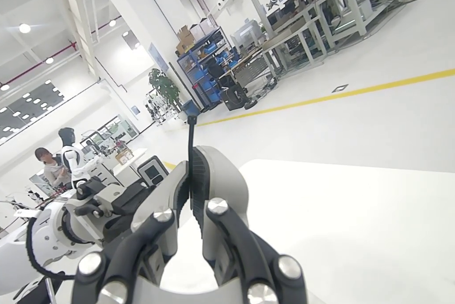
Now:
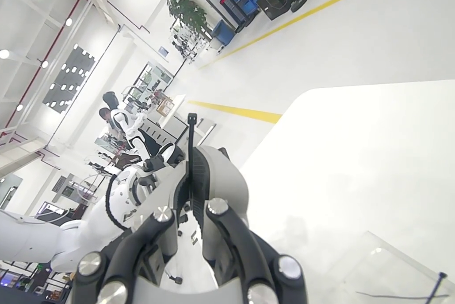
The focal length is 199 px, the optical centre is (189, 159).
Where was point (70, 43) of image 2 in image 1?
[43, 78]
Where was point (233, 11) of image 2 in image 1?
[201, 96]
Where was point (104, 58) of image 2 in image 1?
[74, 100]
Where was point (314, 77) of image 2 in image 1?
[258, 158]
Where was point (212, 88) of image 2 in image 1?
[173, 150]
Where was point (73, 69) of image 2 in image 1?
[36, 101]
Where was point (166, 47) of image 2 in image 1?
[139, 107]
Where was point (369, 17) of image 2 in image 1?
[296, 125]
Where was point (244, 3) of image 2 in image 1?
[210, 93]
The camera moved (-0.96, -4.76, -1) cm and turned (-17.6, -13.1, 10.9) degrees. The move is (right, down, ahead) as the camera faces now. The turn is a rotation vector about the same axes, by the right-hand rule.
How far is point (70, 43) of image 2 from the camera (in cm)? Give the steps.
Same point in image 1: (43, 78)
Lens distortion: small
Without the rotation = (43, 78) rotated by (17.6, 13.1, -10.9) degrees = (70, 41)
Parallax in y = 41 − 43 = -2 px, too small to triangulate
Depth by eye ≈ 601.7 cm
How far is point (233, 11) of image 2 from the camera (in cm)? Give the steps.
Same point in image 1: (201, 96)
Lens distortion: small
Without the rotation = (201, 96) rotated by (17.6, 13.1, -10.9) degrees = (233, 8)
Parallax in y = 8 − 11 = -3 px, too small to triangulate
Depth by eye ≈ 440.4 cm
